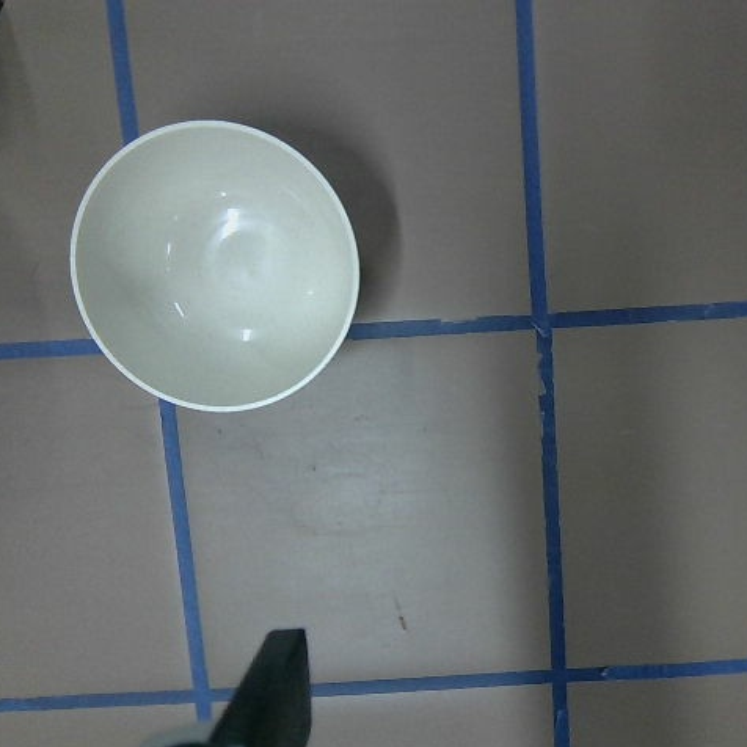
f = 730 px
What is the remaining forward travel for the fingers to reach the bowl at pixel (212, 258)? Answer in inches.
11.8
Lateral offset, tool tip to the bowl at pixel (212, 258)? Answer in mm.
173 left
